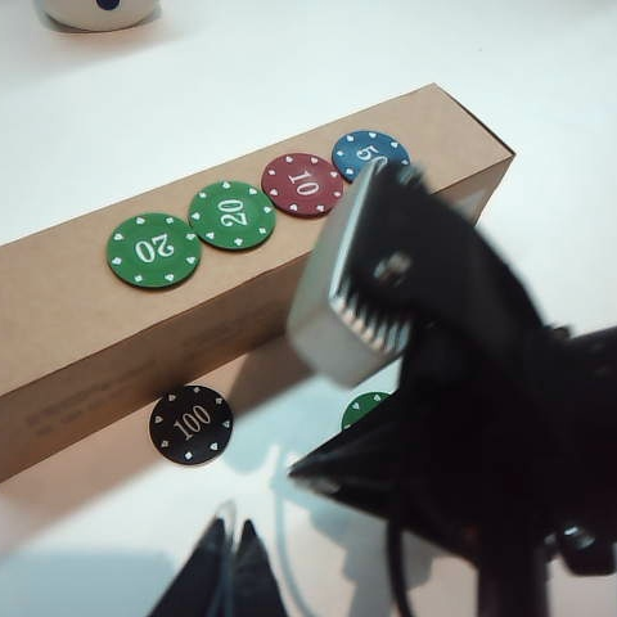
Q1. side-to-side offset of the box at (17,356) from fingertips
Options: 9.0 cm left | 9.0 cm right
A1. 9.0 cm left

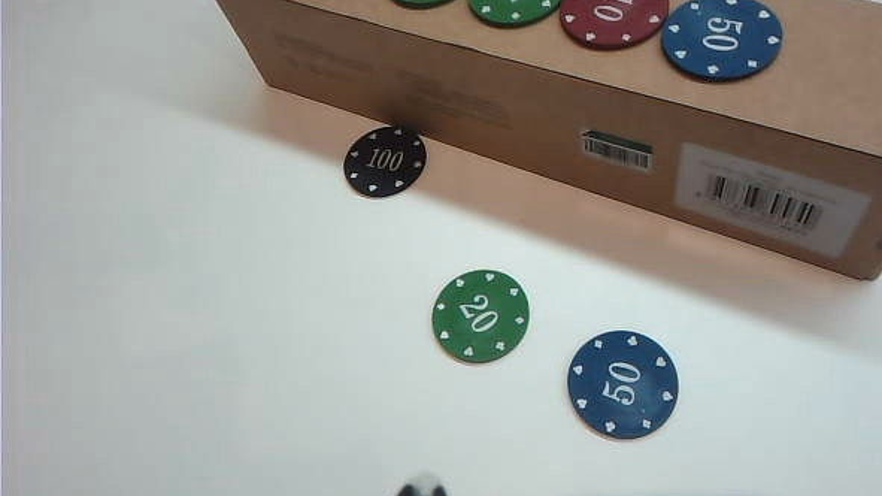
Q2. side-to-side offset of the box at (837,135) from fingertips
Options: 11.1 cm right | 11.1 cm left
A2. 11.1 cm right

